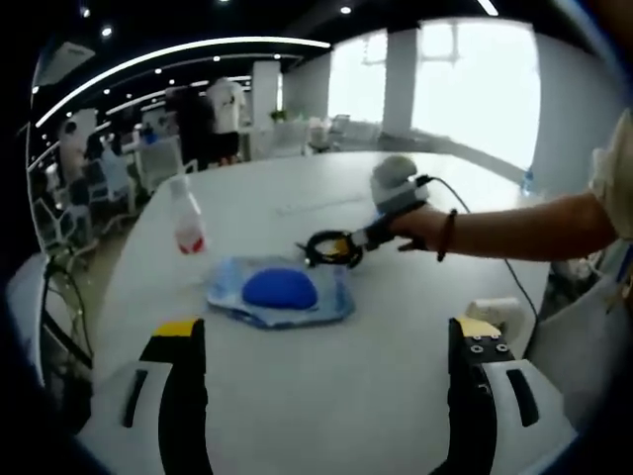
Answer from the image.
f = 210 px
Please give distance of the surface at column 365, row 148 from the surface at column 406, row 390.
2.71 m
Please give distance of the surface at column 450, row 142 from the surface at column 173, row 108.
3.56 m
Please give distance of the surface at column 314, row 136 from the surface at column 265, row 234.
3.07 m
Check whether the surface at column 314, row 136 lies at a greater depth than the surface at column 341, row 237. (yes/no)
yes
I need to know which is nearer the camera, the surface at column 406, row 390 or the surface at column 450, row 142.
the surface at column 406, row 390
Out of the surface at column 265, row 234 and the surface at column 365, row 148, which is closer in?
the surface at column 265, row 234
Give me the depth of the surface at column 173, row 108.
1.87 m
